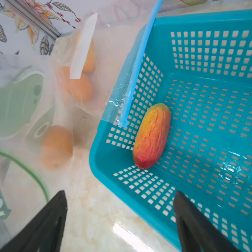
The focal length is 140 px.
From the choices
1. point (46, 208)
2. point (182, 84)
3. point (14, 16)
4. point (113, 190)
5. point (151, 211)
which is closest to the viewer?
point (46, 208)

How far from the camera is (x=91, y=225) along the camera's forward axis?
0.333 metres

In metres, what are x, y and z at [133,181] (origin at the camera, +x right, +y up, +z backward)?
(0.012, -0.081, -0.228)

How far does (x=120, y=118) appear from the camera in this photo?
9.12 inches

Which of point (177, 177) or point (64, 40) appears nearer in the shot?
point (177, 177)

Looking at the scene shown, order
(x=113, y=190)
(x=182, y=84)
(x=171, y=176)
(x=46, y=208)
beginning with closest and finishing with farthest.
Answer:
(x=46, y=208)
(x=113, y=190)
(x=171, y=176)
(x=182, y=84)

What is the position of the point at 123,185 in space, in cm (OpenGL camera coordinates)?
(-0.5, -8.1, -20.9)

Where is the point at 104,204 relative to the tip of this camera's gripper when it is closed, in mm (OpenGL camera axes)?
(-48, -120, -232)

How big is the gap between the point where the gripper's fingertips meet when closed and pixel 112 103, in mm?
168

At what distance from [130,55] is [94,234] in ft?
1.187

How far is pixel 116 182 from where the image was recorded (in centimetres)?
21.1

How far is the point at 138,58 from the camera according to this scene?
0.229 meters

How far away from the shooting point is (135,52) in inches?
9.36

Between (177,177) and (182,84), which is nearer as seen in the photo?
(177,177)

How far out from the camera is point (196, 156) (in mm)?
254

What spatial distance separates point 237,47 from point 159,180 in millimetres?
222

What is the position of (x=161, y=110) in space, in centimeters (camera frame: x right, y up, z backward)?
(6.4, 2.7, -25.7)

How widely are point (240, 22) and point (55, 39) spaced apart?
2.276 feet

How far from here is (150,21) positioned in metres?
0.229

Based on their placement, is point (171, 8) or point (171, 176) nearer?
point (171, 176)

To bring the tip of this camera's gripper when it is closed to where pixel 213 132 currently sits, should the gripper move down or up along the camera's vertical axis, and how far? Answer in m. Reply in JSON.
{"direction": "up", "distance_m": 0.037}

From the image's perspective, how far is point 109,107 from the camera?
0.796ft

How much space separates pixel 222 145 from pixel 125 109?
0.559 ft

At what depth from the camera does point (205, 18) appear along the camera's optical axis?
0.628 ft

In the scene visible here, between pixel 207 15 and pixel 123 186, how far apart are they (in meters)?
0.251

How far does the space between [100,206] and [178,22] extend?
370 mm

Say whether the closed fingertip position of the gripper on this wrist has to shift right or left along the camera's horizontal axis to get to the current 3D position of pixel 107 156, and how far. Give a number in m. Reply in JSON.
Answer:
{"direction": "left", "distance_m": 0.031}
